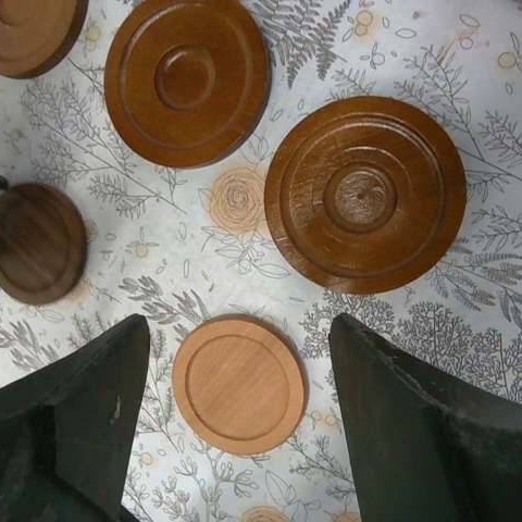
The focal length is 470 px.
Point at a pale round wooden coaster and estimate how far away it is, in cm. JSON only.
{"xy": [238, 377], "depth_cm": 30.0}
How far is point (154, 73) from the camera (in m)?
0.295
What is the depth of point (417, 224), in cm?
25.5
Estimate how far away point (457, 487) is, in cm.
6.1
